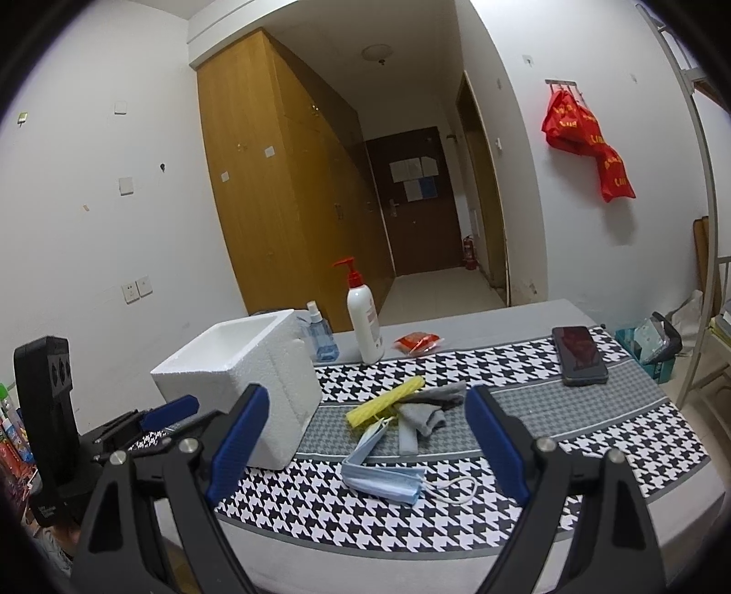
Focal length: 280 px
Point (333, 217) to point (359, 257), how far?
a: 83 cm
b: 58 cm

b

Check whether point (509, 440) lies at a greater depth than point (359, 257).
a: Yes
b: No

b

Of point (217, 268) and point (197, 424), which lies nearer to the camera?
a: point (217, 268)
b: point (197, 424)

b

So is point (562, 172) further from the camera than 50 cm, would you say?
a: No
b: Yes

b

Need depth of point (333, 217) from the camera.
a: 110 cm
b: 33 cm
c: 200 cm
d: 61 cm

c

